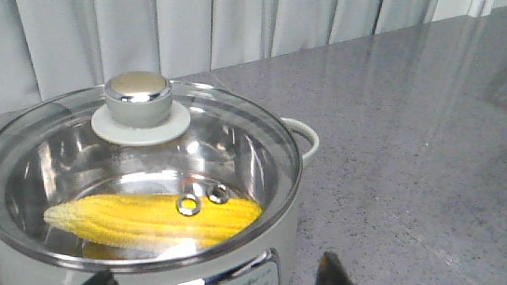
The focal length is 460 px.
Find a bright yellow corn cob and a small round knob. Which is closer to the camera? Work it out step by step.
Bright yellow corn cob: at (130, 221), depth ≈ 36.1 cm
Small round knob: at (138, 95), depth ≈ 30.2 cm
Depths: 30.2 < 36.1
Closer to the camera: small round knob
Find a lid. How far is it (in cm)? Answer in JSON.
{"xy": [109, 210], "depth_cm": 36.6}
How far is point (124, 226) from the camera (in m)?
0.361
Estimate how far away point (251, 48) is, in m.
0.819
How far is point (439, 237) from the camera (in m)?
0.484
